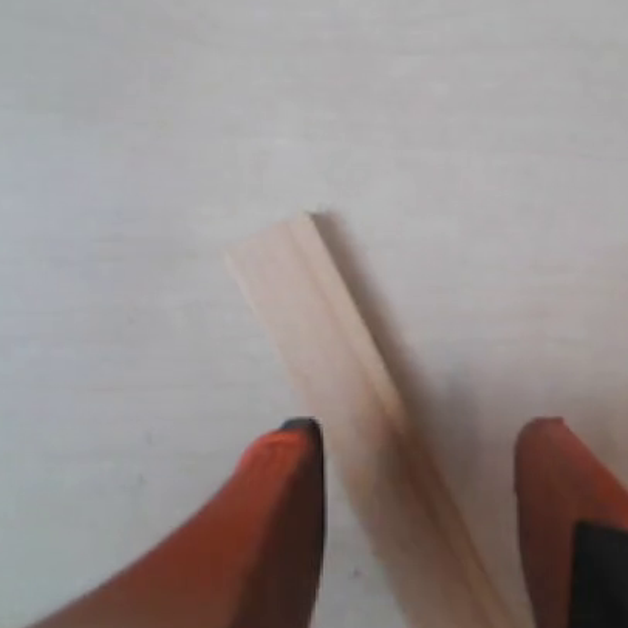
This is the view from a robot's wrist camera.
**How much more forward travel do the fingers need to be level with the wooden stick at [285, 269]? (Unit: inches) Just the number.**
1.4

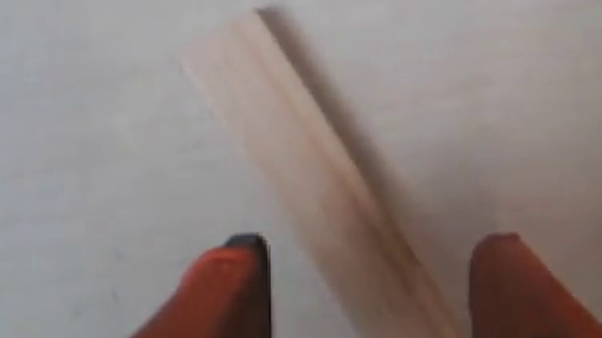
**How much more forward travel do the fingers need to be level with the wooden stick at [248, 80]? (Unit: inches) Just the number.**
1.9

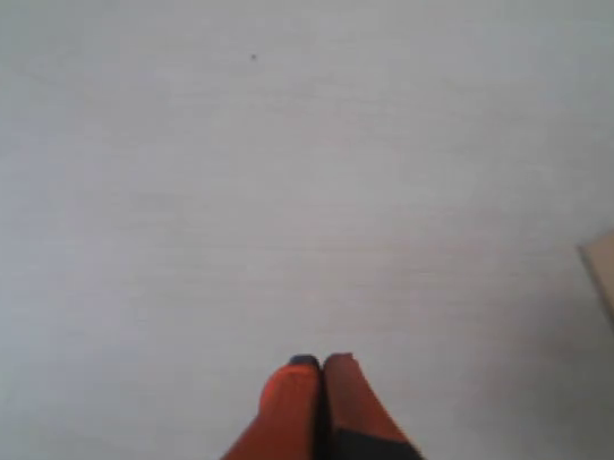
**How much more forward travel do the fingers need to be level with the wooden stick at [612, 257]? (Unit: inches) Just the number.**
5.0

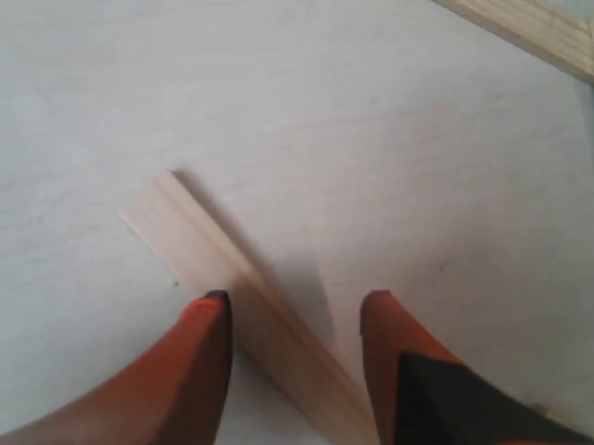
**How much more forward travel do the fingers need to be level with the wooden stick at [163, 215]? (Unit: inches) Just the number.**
0.8

